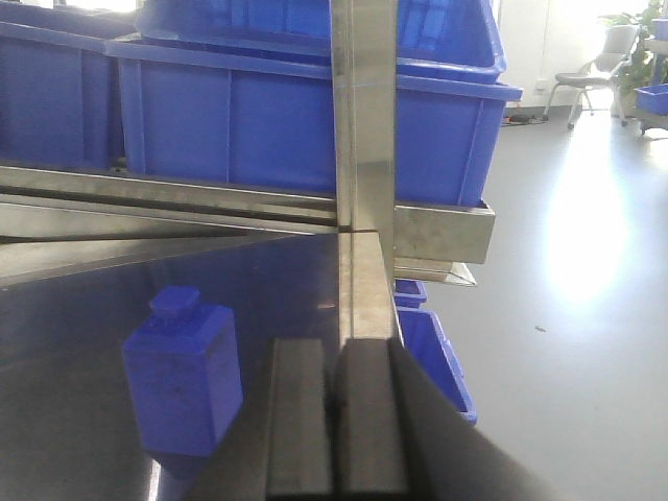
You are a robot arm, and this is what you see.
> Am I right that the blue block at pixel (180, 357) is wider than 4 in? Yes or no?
No.
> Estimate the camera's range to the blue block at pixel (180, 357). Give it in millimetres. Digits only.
232
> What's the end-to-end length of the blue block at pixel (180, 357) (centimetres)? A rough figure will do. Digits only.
9
